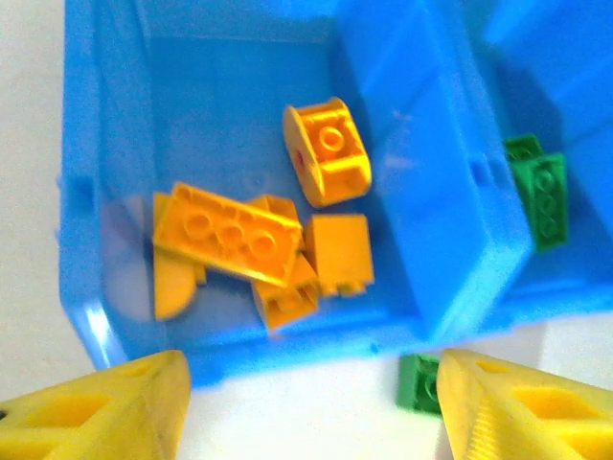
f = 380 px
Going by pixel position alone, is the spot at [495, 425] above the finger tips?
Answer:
No.
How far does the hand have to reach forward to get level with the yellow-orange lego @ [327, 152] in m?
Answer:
That'd be 0.142 metres.
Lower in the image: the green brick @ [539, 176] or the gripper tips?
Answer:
The gripper tips are lower in the image.
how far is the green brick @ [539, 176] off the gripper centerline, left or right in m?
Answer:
Probably 0.151 metres to the right.
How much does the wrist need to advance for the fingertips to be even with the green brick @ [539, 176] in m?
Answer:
The green brick @ [539, 176]: 0.169 metres.
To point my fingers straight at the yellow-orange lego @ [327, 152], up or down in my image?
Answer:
Up.
